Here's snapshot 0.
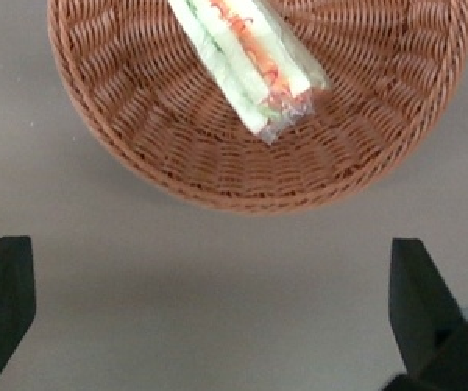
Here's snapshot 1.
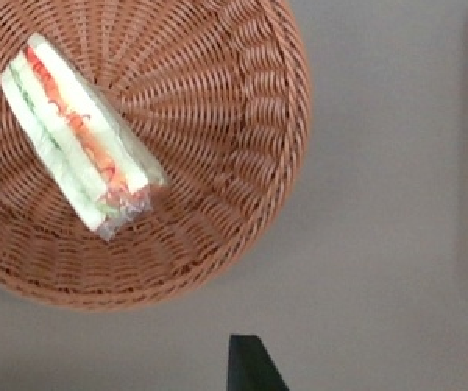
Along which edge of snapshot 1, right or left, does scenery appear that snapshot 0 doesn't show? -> right
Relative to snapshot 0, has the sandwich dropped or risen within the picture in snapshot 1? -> dropped
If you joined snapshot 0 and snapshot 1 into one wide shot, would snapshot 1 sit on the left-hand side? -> no
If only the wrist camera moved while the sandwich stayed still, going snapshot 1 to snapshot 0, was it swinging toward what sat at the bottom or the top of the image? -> the bottom
